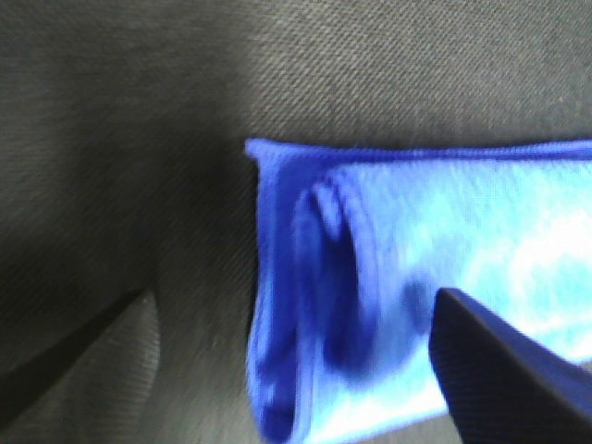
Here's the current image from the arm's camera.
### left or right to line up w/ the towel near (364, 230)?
right

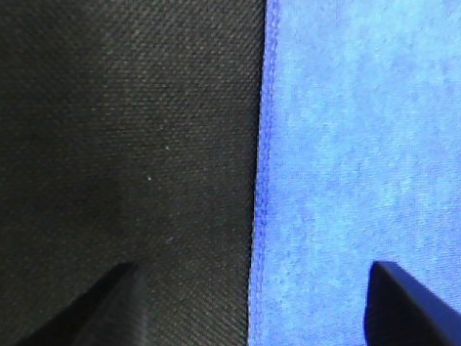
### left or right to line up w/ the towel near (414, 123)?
right

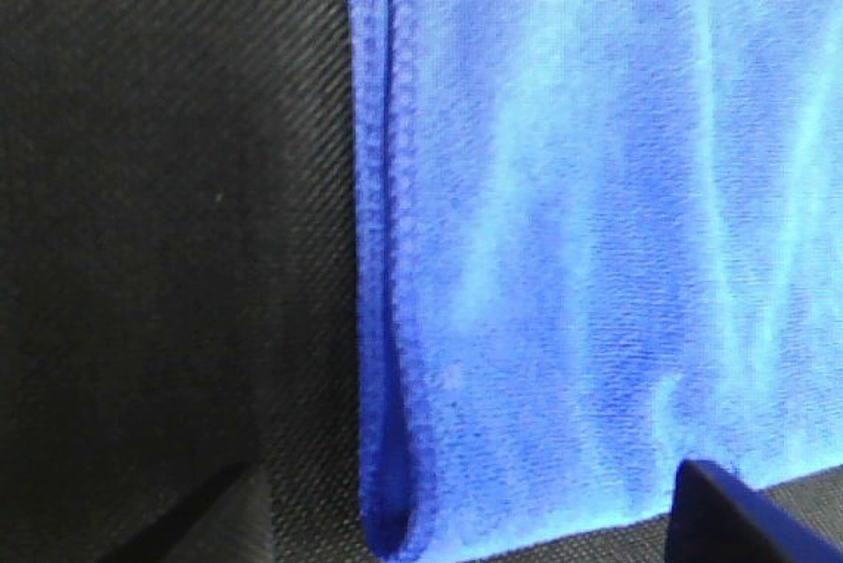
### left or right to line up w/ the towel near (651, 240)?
right

